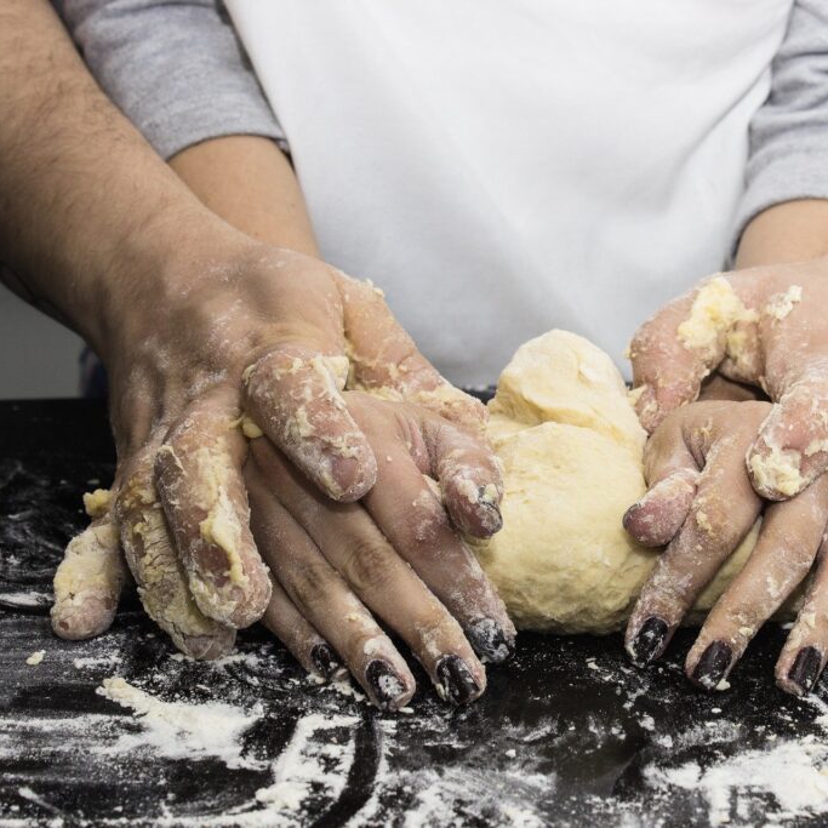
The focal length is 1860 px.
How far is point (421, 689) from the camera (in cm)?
79.7
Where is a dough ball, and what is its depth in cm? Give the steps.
Pixel: (571, 492)
Edge pixels: (548, 332), (590, 631)
Span in pixels = sqrt((590 - 548)^2 + (631 - 332)^2) = 302 px
Real span ≈ 14.0 cm
Distance from the camera = focal length * real span / span in pixels = 1860 * 14.0 / 302 = 86.2 cm
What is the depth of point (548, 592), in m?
0.84
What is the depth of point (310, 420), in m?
0.79
